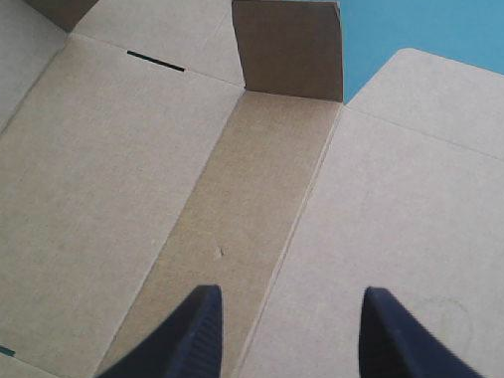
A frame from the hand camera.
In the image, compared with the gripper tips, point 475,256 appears higher.
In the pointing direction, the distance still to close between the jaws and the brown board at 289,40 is 33.9 cm.
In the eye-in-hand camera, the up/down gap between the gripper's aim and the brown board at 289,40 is 4.5 cm up.
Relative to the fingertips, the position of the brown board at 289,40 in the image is higher.
